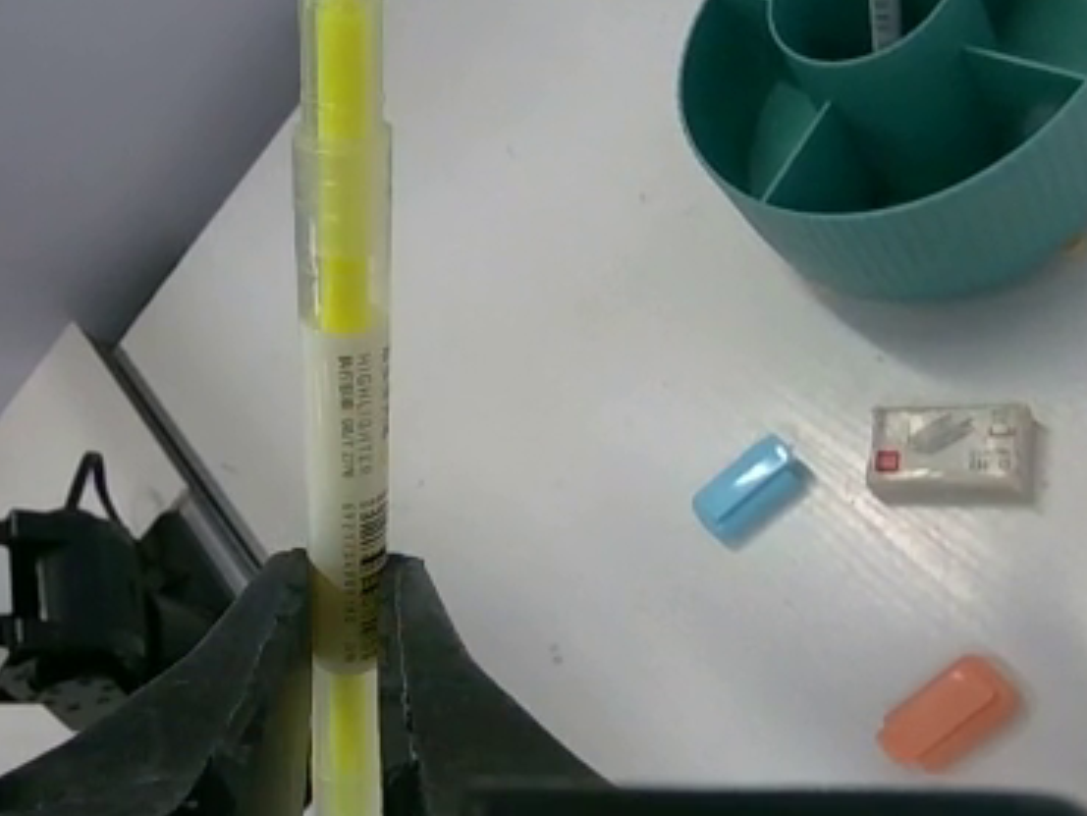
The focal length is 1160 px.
**Question:** I'd like to know which is nearer the camera: the blue eraser at (761, 481) or the orange eraser at (950, 717).
**Answer:** The orange eraser

**Question:** Can you tell how far the organizer is from the camera?
**Answer:** Around 41.9 centimetres

**Question:** how long the orange eraser at (950, 717) is?
**Answer:** Around 4.6 centimetres

**Question:** What's the as-the-crow-flies distance from the organizer at (926, 166) to the orange eraser at (950, 717)?
**Answer:** Around 19.6 centimetres

